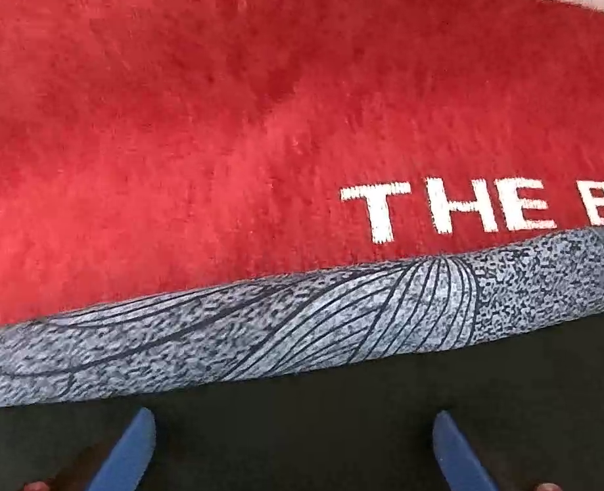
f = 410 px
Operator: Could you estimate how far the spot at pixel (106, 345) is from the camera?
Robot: 10.6 cm.
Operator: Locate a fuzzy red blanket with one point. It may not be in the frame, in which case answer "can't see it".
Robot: (125, 81)
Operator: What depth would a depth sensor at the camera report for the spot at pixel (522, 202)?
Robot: 14.6 cm.
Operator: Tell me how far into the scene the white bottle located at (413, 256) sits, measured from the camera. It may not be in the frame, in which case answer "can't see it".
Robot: can't see it
